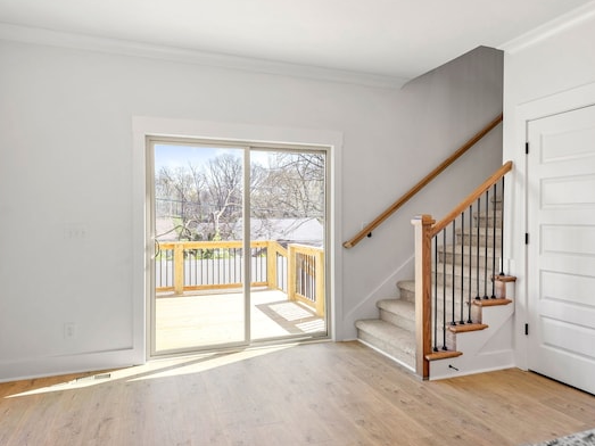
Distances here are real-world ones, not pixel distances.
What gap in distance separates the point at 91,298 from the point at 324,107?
108 inches

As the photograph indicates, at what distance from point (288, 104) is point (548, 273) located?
2.62 metres

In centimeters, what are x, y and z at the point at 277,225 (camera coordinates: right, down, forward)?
(-20, 3, 391)

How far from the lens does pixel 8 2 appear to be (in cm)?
263

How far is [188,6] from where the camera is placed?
272 centimetres

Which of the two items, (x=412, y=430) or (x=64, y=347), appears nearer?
(x=412, y=430)

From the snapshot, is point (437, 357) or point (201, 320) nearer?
point (437, 357)

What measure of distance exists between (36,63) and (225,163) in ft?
5.47

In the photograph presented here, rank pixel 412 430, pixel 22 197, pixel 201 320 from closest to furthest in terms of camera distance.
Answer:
1. pixel 412 430
2. pixel 22 197
3. pixel 201 320

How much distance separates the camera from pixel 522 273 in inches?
130

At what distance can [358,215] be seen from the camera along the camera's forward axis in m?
4.09

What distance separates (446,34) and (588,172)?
146 cm

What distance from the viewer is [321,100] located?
395 centimetres

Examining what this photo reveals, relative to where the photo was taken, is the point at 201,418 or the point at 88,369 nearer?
the point at 201,418

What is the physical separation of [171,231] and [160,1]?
1.81 metres

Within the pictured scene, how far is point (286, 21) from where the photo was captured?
2.95m

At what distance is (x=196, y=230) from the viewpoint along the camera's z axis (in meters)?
3.62

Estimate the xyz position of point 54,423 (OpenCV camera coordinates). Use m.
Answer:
(-1.48, 1.22, 2.35)

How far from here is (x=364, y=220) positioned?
4.11 metres

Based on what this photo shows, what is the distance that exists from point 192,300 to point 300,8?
2.57 metres

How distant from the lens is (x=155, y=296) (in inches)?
138

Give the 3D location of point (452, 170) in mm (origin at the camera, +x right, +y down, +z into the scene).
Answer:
(1701, -582, 4484)

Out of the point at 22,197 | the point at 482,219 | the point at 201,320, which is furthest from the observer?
the point at 482,219
